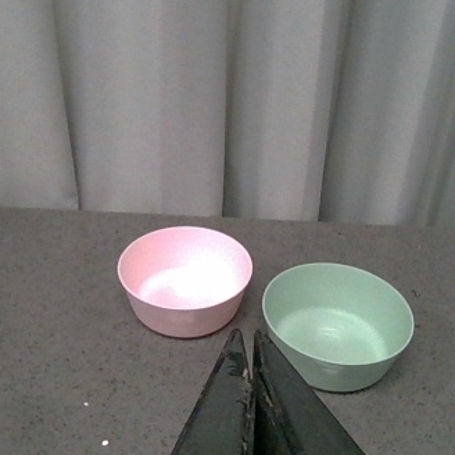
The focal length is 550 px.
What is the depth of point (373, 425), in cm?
40.4
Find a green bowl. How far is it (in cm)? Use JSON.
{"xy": [340, 321], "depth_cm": 49.2}
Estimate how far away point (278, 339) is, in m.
0.423
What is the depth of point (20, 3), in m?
0.522
